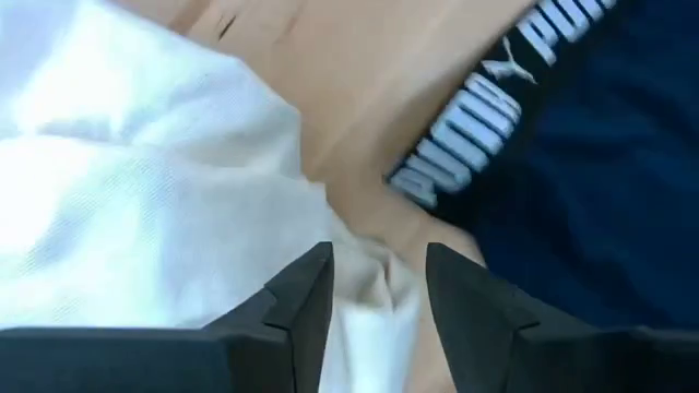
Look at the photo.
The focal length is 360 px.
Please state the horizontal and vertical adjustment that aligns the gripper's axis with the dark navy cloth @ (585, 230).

Right 12.6 centimeters; down 3.2 centimeters.

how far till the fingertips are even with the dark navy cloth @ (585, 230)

9.0 centimeters.

